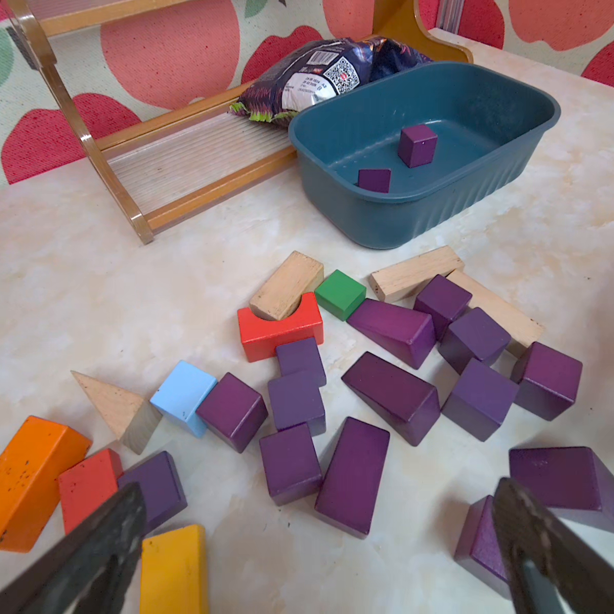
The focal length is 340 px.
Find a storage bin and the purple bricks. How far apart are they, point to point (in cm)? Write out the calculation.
Storage bin: at (414, 212), depth: about 27.6 cm
Purple bricks: at (392, 395), depth: about 21.7 cm
Offset across the image: about 12.6 cm
Depth offset = 27.6 - 21.7 = 5.9 cm
Distance = sqrt(offset across the image^2 + depth offset^2) = sqrt(12.6^2 + 5.9^2) = 13.9 cm
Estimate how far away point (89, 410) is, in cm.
24.0
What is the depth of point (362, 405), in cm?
23.3
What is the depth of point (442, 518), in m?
0.19
